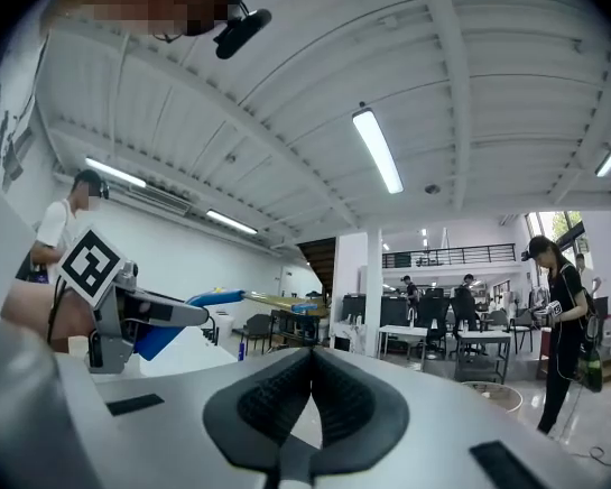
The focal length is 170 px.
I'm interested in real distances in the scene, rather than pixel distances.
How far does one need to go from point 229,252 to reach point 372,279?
14.289ft

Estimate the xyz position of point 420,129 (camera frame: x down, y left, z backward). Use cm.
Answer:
(-139.2, -133.8, -158.7)

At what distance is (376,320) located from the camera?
2860 mm

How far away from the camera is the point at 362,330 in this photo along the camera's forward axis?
2709 mm

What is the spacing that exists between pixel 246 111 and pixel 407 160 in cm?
218.5

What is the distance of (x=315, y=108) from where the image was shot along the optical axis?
1.63 metres

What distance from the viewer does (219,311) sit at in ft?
15.23

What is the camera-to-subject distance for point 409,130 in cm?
165.0

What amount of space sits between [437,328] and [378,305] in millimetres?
1153

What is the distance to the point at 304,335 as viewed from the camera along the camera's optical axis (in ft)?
11.33

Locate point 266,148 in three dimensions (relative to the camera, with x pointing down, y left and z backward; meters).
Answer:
(-1.210, 0.492, -1.992)

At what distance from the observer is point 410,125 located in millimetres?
1574

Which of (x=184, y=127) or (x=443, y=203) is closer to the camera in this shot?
(x=184, y=127)

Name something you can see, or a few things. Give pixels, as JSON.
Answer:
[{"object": "person", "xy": [561, 326]}, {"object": "squeegee", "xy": [225, 298]}]

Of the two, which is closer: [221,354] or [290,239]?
[221,354]

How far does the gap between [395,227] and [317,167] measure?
6.791ft

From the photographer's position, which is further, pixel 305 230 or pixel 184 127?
pixel 305 230

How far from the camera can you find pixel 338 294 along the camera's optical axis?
12.824 ft
